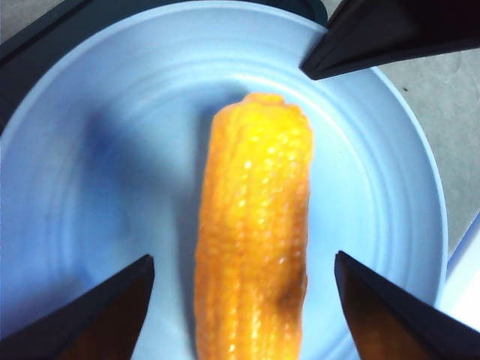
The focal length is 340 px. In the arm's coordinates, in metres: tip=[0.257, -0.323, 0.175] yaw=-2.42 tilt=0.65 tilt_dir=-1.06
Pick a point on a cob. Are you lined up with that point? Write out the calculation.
Cob: pixel (251, 241)
Spot straight below the gripper: (238, 264)
Error right in the picture ≈ 0.005 m
Error up in the picture ≈ 0.010 m
Picture right, in the arm's axes = (cos(yaw), sin(yaw)) = (cos(-2.42), sin(-2.42)) = (-0.751, -0.661)
Picture up, in the arm's axes = (-sin(yaw), cos(yaw)) = (0.661, -0.751)
Move = error right × picture right + error up × picture up = 0.005 × (-0.751, -0.661) + 0.010 × (0.661, -0.751) = (0.003, -0.011) m
Goal = tip + move = (0.257, -0.323) + (0.003, -0.011) = (0.260, -0.334) m
Length of the move = √(0.003² + (-0.011)²) = 0.011 m
Lined up (within 0.02 m)? 0.011 < 0.02, so yes
